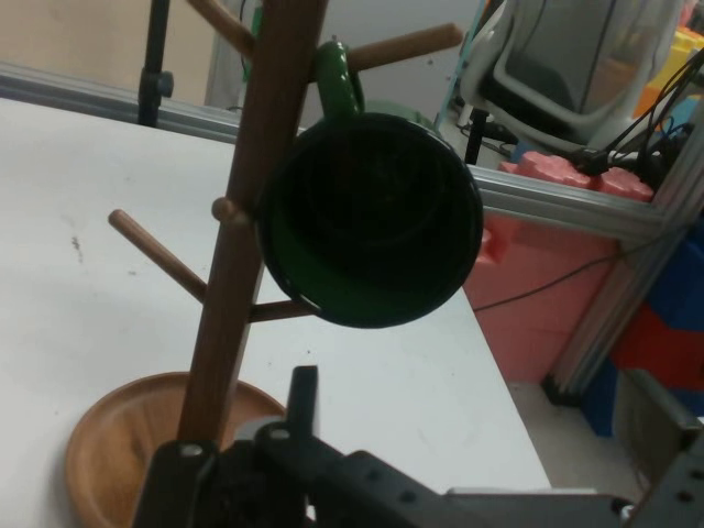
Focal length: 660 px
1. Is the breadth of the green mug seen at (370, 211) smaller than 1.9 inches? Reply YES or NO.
NO
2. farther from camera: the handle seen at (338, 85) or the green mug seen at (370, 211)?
the green mug
